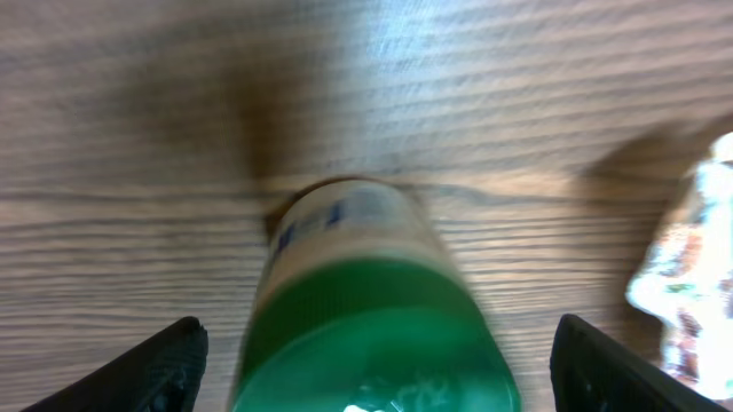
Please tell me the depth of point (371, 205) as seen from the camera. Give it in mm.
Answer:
121 millimeters.
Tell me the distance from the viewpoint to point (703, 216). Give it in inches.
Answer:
Point (703, 216) sits about 5.3 inches away.
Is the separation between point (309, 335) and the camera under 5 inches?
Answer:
yes
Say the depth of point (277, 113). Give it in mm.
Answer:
Roughly 133 millimeters from the viewpoint.
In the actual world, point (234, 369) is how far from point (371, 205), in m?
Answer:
I get 0.112 meters.
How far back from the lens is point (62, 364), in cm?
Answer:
About 16.3 centimeters from the camera.
